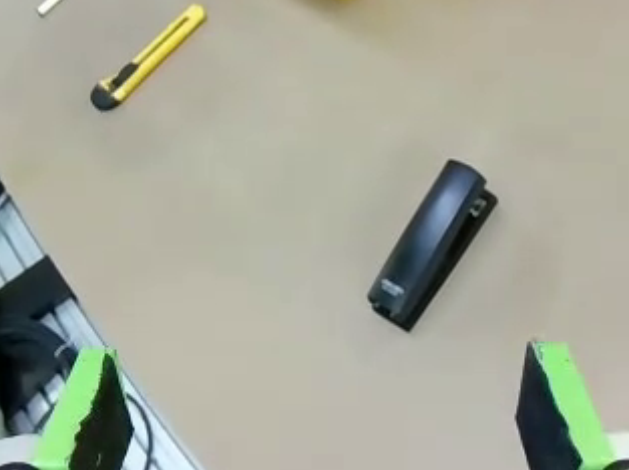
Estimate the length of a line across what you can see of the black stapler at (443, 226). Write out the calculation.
Real size ≈ 11.8 cm
Opposite edges: (384, 318), (478, 173)
Size in pixels = √((478 − 384)² + (318 − 173)²) = 173 px
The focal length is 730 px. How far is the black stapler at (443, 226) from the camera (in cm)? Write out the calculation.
Distance = focal length × real size ÷ size in pixels = 730 × 11.8 ÷ 173 = 49.8 cm
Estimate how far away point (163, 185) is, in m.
0.627
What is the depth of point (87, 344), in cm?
72.2
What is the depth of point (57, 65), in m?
0.757
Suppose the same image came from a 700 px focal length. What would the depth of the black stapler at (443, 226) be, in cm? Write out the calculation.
Distance = focal length × real size ÷ size in pixels = 700 × 11.8 ÷ 173 = 47.7 cm
